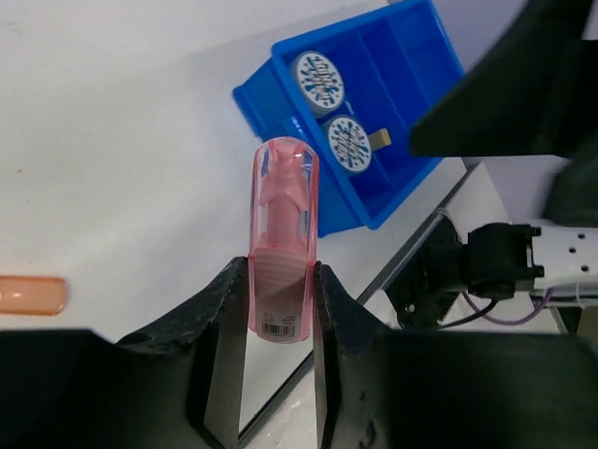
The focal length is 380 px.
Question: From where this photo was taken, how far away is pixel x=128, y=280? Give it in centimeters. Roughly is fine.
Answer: 31cm

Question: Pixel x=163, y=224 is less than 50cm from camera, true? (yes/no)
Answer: yes

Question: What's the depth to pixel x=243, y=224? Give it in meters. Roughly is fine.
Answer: 0.38m

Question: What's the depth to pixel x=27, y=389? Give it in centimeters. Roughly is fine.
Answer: 3cm

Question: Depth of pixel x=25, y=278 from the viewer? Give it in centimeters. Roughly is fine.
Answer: 26cm

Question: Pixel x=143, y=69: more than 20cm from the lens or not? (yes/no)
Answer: yes

